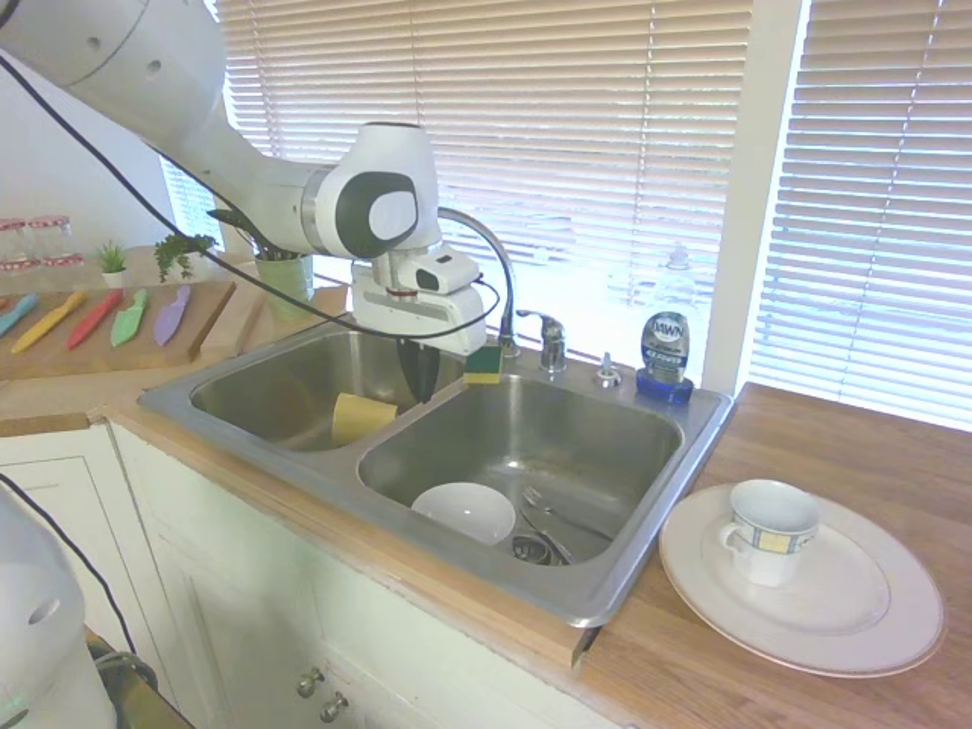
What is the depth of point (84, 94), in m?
0.387
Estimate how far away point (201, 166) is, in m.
0.542
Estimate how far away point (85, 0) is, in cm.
34.1
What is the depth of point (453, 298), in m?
0.665
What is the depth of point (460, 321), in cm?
66.9
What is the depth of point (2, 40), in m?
0.346
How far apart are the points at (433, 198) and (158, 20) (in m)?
0.326
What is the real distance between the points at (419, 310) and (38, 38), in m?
0.429
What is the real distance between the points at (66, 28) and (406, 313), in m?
0.431
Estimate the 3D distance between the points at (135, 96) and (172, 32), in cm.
4.7
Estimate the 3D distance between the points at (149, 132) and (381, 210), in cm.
20.7
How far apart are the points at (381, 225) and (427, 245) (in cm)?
9.4
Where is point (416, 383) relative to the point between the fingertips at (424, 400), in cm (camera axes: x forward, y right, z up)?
-1.1, -0.9, 2.3
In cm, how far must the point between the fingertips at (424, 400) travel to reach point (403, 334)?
10.4
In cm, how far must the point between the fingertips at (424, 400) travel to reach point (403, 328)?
11.3
